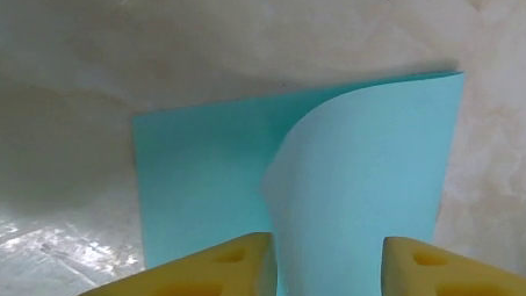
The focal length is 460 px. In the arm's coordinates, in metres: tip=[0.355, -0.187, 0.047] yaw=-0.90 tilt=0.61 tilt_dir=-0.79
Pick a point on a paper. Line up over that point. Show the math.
Paper: at (350, 158)
Where the gripper would land: (258, 185)
Offset right in the image ≈ 0.029 m
Offset up in the image ≈ -0.001 m
Image right, in the arm's axes = (cos(yaw), sin(yaw)) = (cos(-0.90), sin(-0.90)) = (0.622, -0.783)
Image up, in the arm's axes = (-sin(yaw), cos(yaw)) = (0.783, 0.622)
Move = offset right × image right + offset up × image up = 0.029 × (0.622, -0.783) + (-0.001) × (0.783, 0.622) = (0.017, -0.023) m
Goal = tip + move = (0.355, -0.187) + (0.017, -0.023) = (0.372, -0.210) m
Distance to move = √(0.017² + (-0.023)²) = 0.029 m
Lined up to begin with (within 0.02 m)? 0.029 ≥ 0.02, so no
